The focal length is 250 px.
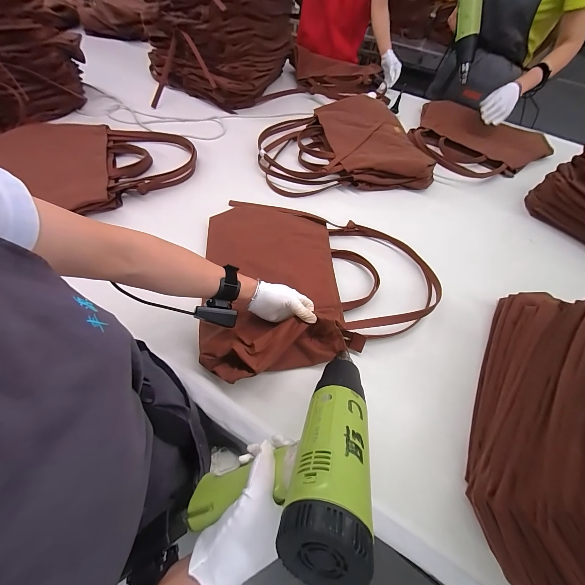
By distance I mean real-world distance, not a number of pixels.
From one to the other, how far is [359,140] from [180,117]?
2.046ft

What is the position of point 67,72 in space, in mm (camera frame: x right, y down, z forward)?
(-706, -691, 786)

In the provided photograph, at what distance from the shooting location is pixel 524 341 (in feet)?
1.47

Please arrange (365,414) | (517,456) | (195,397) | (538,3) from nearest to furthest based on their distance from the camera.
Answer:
(365,414)
(517,456)
(195,397)
(538,3)

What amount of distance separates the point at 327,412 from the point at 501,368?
0.38m

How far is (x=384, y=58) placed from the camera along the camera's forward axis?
1051 millimetres

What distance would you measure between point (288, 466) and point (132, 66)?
5.065 feet

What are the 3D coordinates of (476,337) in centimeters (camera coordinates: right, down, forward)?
(39.3, 9.6, 53.4)

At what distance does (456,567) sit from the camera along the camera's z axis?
13.33 inches

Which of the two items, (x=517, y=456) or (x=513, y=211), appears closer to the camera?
(x=517, y=456)

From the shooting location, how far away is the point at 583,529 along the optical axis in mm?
225

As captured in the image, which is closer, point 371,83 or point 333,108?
point 333,108

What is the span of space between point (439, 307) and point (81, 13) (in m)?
1.82

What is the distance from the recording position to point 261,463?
0.25 m

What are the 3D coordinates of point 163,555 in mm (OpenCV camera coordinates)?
(-127, 260, 248)

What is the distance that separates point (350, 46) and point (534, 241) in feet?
4.28

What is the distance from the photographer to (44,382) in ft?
0.54

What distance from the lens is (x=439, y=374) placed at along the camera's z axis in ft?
1.68

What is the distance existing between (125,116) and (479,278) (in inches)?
46.71

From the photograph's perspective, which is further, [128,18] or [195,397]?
[128,18]

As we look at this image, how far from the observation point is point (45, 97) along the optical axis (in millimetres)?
760

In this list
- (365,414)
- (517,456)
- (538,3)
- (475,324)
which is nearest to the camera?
(365,414)

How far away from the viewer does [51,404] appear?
6.53 inches
